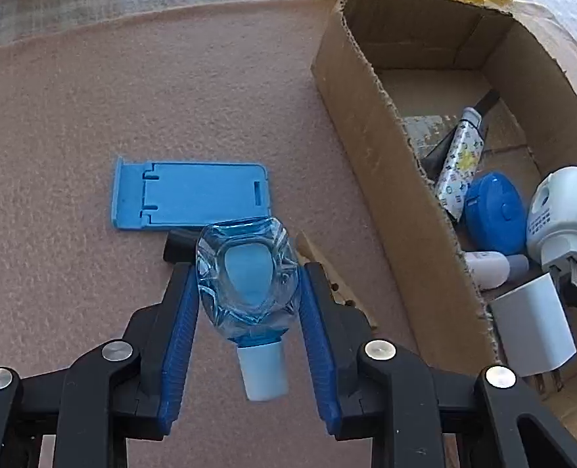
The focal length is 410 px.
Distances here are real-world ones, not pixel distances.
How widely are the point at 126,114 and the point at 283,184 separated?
0.096 metres

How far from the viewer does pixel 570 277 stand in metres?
0.184

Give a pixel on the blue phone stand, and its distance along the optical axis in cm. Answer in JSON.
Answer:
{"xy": [188, 195], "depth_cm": 19.1}

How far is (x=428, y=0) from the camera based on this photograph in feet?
0.698

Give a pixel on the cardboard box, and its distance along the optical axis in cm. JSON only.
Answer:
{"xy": [361, 128], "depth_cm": 19.1}

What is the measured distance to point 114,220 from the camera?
17.4cm

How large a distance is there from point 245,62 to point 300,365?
0.598ft

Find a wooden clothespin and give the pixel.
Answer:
(331, 279)

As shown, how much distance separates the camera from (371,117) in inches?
6.95

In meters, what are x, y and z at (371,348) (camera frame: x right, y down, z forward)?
(0.018, 0.024, 0.082)

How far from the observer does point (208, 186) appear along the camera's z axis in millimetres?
196

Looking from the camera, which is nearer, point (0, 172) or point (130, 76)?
point (0, 172)

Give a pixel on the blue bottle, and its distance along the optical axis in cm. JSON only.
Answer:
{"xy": [247, 282], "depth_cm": 11.1}

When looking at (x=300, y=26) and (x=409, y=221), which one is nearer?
(x=409, y=221)

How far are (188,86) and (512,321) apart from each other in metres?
0.222

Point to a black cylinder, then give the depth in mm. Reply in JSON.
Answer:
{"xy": [181, 247], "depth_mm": 172}

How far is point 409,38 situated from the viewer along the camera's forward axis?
242 millimetres

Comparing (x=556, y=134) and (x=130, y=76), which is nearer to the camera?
(x=130, y=76)

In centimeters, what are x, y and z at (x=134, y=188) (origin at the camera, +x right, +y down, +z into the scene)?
(-7.6, -2.1, 18.8)

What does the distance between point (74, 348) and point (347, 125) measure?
0.568ft

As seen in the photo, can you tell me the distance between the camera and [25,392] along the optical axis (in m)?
0.065

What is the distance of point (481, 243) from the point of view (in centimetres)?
20.5
